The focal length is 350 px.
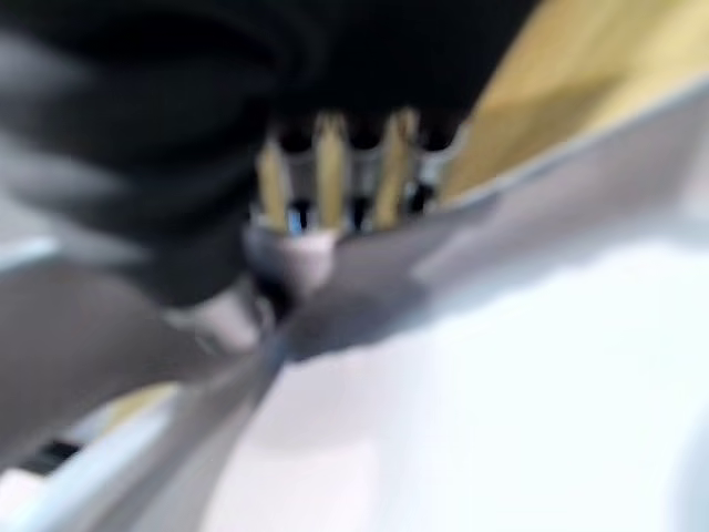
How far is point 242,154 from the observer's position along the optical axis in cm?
6.4

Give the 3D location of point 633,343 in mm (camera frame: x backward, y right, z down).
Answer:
(-117, 99, 20)

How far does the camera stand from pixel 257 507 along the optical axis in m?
0.119

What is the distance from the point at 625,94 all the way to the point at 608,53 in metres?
0.019

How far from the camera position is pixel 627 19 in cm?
12.7

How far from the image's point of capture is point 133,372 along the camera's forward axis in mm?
113

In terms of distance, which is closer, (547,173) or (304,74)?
(304,74)

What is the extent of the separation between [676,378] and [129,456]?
16.9 centimetres

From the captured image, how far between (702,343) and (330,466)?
129mm

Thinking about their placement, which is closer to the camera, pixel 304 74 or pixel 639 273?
pixel 304 74

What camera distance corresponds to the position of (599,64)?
13.2 centimetres

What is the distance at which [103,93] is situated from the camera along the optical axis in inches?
1.74

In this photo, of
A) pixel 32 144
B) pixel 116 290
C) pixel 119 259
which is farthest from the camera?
pixel 116 290

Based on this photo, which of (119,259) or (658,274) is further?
(658,274)

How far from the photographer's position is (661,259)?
11.9 cm

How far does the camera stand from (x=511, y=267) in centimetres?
13.4

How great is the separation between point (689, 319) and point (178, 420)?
169 mm

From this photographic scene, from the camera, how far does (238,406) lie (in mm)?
135

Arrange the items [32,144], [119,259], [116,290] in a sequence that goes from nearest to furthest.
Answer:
[32,144] < [119,259] < [116,290]

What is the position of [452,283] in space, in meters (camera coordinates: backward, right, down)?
(-0.135, 0.044, 0.000)

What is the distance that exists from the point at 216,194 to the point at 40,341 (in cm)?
6.8

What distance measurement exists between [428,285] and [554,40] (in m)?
0.107

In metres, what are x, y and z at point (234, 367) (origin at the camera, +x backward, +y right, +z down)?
(-0.135, -0.040, 0.033)
